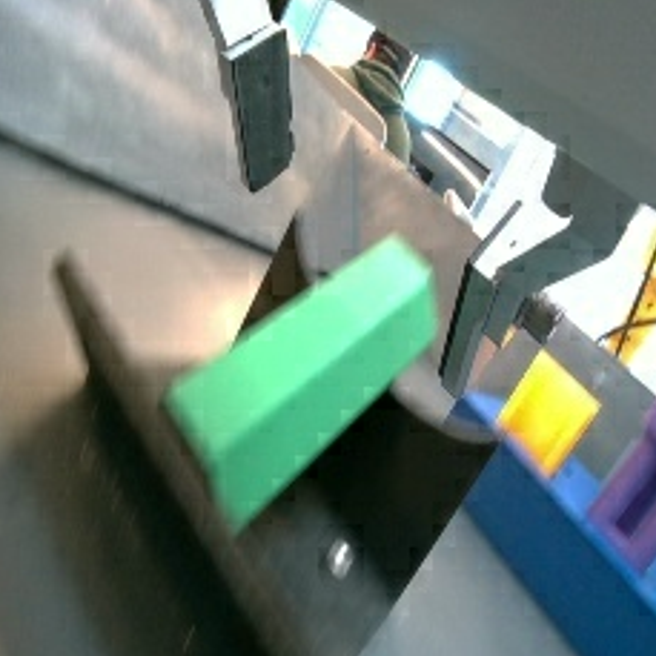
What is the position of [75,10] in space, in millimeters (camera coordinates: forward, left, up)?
(298, 167, 158)

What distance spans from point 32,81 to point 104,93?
0.160 ft

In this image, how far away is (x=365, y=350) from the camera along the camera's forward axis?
153mm

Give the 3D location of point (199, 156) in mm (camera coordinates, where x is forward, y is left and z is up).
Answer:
(385, 110, 110)

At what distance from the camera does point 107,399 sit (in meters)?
0.151

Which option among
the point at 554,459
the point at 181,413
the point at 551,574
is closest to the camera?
the point at 181,413

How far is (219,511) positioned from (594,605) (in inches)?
10.59

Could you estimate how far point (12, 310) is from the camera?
0.168m

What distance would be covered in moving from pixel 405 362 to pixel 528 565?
0.195 metres

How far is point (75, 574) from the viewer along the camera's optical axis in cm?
11.5

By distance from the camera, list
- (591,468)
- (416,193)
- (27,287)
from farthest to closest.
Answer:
(416,193) > (591,468) > (27,287)

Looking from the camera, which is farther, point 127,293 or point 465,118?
point 465,118

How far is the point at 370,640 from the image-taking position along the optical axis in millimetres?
167

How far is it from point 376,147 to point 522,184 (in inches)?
115.91

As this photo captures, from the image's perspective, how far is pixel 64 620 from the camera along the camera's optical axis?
10.6 centimetres

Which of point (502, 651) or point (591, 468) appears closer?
point (502, 651)

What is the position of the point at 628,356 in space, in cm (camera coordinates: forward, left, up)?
(56.4, -38.7, -2.8)

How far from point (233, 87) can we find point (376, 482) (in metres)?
0.126

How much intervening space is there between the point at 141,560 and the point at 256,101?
0.113 meters

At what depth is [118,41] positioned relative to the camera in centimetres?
32.5

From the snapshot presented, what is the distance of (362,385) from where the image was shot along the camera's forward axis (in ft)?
0.506

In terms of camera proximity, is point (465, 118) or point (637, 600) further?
point (465, 118)

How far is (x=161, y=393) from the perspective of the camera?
17.7 centimetres
